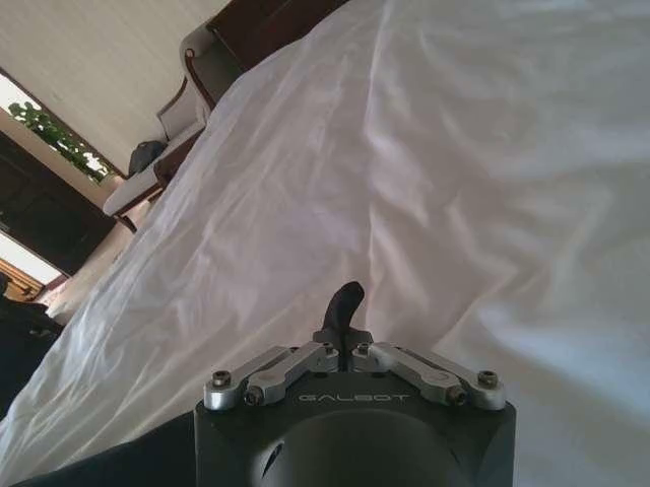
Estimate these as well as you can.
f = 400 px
How far into the scene is the point at (94, 202), counting from the camera, in cm? About 473.8 cm from the camera.
Need depth of the point at (223, 282) from the camera. Answer in cm. Maybe 45.5 cm.
Quick one: depth of the point at (613, 390), in cm? Somewhere near 16.3 cm.
how far is the point at (613, 390) from the point at (138, 192) in real life
Answer in cm. Around 373.6 cm, point to point.
Given the point at (138, 192) and the point at (580, 470), return the one closer to the camera. Going with the point at (580, 470).
